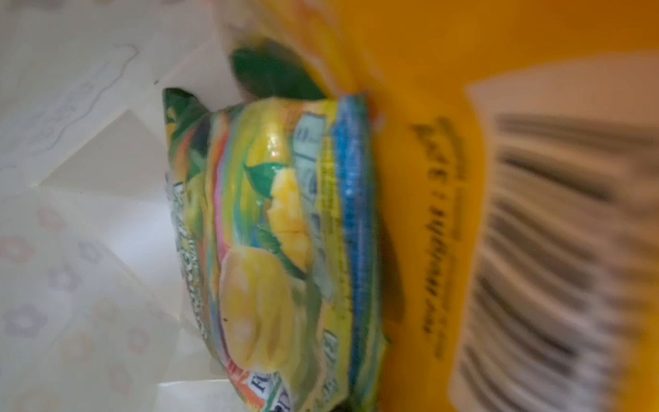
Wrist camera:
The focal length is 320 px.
Measured from the camera, the farther of the spot at pixel (207, 198) and the spot at pixel (356, 191) is the spot at pixel (207, 198).
The real-world distance between the spot at pixel (355, 368) and the spot at pixel (259, 152) is approximately 0.056m.
The Euclidean distance from the spot at pixel (255, 228) to the spot at pixel (349, 167) measures 0.032m.
The spot at pixel (356, 191) and the spot at pixel (376, 383) sit about 0.045m from each other.
From the viewpoint of this photo, the spot at pixel (259, 152) is 0.083m away.
The distance between the lens and the spot at pixel (355, 368) is 0.075m.
The spot at pixel (376, 383) sits 0.077m from the camera.
